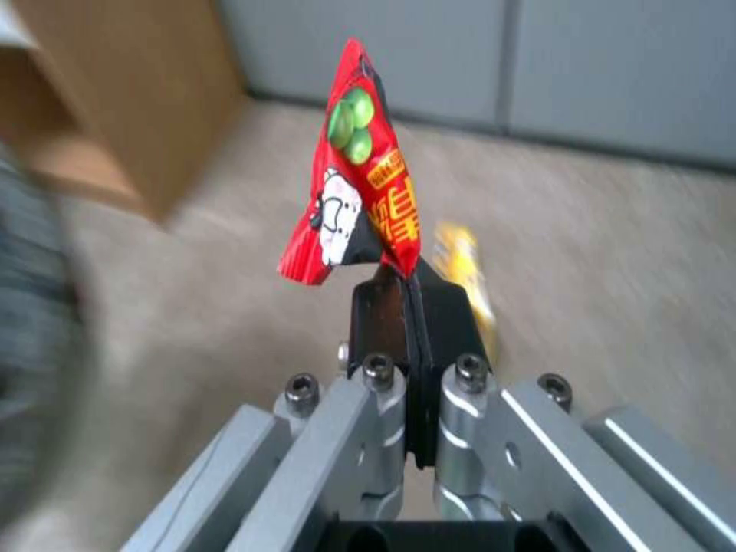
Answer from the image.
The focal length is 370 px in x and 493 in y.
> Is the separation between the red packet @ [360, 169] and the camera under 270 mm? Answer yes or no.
Yes
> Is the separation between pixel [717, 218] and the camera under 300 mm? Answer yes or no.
No
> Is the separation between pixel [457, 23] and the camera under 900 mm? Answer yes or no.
Yes
